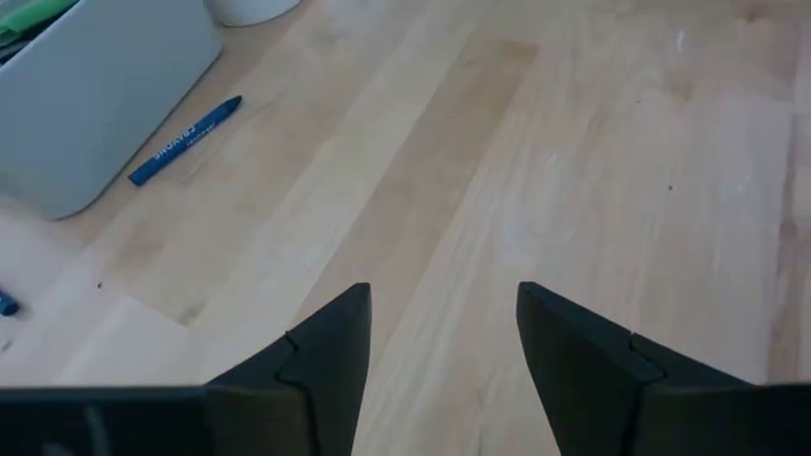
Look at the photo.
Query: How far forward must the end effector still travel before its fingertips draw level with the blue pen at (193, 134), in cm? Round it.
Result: 17 centimetres ahead.
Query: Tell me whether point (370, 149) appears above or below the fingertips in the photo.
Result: In the photo, point (370, 149) is above the fingertips.
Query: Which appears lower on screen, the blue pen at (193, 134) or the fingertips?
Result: The fingertips are lower in the 2D image.
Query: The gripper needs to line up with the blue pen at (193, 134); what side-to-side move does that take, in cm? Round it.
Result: Best guess: 15 centimetres left.
